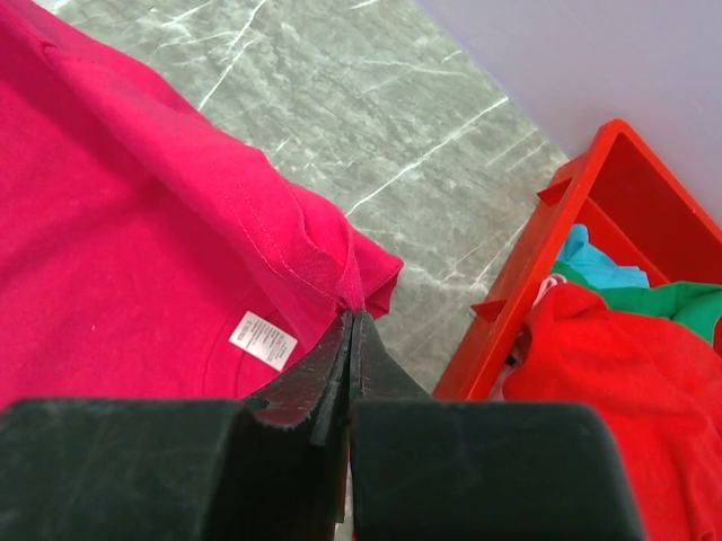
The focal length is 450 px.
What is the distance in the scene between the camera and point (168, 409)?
34 mm

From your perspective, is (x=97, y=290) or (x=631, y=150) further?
(x=631, y=150)

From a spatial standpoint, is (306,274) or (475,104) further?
(475,104)

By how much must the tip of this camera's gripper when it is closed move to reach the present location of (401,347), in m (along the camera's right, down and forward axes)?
(0.030, 0.046, 0.209)

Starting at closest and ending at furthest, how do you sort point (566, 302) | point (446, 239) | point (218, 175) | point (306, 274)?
point (306, 274)
point (218, 175)
point (566, 302)
point (446, 239)

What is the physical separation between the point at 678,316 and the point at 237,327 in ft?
1.295

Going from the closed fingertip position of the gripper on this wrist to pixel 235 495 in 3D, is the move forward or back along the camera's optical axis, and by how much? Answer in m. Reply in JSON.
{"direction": "back", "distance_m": 0.115}

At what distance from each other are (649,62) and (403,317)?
29.9cm

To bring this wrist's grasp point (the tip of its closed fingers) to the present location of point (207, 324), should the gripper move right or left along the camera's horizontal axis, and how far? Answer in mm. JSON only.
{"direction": "left", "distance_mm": 104}

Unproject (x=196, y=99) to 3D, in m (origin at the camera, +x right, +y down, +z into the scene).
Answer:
(-0.129, -0.125, 0.328)

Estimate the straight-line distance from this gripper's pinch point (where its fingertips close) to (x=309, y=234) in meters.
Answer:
0.056

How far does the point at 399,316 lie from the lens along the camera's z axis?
36.3 centimetres

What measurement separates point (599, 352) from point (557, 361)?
0.051 m

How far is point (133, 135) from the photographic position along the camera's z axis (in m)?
0.229

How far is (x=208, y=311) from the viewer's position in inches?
11.79

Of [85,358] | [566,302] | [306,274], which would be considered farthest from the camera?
[566,302]

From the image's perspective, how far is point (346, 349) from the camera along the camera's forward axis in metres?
0.108

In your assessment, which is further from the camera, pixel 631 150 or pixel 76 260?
pixel 631 150

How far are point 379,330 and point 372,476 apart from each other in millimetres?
324

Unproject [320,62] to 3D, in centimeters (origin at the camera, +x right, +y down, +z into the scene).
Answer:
(-4.2, -17.6, 37.8)

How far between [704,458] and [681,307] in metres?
0.175

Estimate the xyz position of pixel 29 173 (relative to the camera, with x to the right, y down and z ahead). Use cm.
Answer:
(-21.0, -5.9, 27.1)

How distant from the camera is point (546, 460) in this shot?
31 millimetres

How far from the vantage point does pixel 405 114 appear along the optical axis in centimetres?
40.3

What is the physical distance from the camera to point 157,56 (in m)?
0.322

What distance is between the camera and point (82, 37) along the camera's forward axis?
11.03 inches

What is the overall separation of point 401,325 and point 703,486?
0.234m
